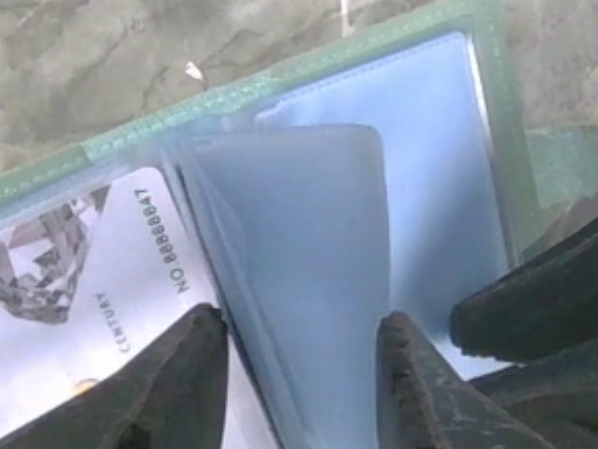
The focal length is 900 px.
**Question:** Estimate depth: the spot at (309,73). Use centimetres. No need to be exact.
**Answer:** 20cm

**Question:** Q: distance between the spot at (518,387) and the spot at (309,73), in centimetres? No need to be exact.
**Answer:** 8cm

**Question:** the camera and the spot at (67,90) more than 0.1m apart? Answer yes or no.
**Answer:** Yes

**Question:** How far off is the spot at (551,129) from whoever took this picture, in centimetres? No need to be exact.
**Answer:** 23cm

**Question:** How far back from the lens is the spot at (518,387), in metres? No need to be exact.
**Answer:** 0.18m

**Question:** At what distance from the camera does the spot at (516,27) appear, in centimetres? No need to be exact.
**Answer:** 22cm

